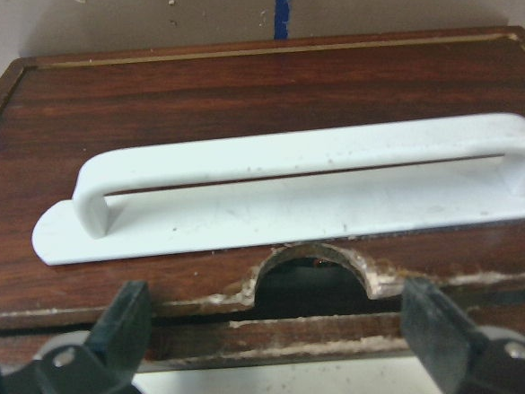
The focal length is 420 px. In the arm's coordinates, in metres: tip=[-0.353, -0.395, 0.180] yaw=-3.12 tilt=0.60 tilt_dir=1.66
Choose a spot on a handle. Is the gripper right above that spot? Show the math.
Handle: at (446, 138)
Going straight down, the gripper lands at: (275, 279)
Error right in the picture ≈ 0.060 m
Error up in the picture ≈ 0.046 m
Picture right, in the arm's axes = (cos(yaw), sin(yaw)) = (cos(-3.12), sin(-3.12)) = (-1.000, -0.022)
Picture up, in the arm's axes = (-sin(yaw), cos(yaw)) = (0.022, -1.000)
Move = error right * picture right + error up * picture up = 0.060 * (-1.000, -0.022) + 0.046 * (0.022, -1.000) = (-0.059, -0.047) m
Goal = tip + move = (-0.353, -0.395) + (-0.059, -0.047) = (-0.412, -0.442) m
Distance to move = sqrt((-0.059)^2 + (-0.047)^2) = 0.075 m
Lined up (within 0.02 m)? 0.075 >= 0.02, so no
